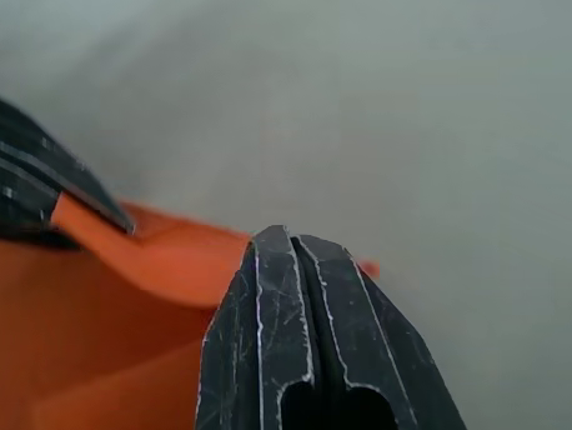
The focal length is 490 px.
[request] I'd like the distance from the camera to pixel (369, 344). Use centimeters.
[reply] 6.4 centimeters
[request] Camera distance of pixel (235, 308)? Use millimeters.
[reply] 70 millimeters
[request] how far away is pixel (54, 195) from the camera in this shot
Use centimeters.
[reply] 12.1 centimeters
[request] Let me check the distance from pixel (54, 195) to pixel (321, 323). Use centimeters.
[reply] 8.6 centimeters
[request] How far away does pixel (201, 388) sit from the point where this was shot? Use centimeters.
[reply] 6.2 centimeters
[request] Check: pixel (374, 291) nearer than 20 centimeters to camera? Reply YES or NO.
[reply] YES
